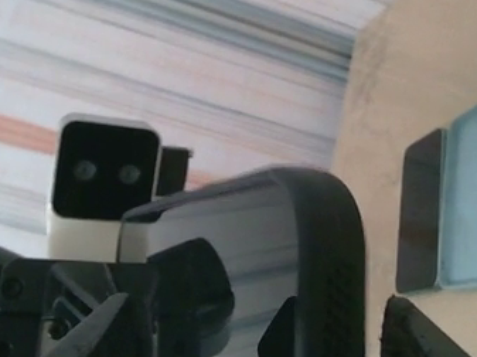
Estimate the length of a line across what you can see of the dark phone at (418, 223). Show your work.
Real span ≈ 14.7 cm
Edges: (415, 291), (423, 136)
Apparent span = √((423 - 415)² + (291 - 136)²) = 155 px
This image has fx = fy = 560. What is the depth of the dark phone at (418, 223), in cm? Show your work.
Distance = focal length · real span / apparent span = 560 · 14.7 / 155 = 53.1 cm
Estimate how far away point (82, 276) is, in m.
0.201
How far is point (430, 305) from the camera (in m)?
0.462
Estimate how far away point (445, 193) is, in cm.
47.8
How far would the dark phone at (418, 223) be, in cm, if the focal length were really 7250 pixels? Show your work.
Distance = focal length · real span / apparent span = 7250 · 14.7 / 155 = 687.6 cm
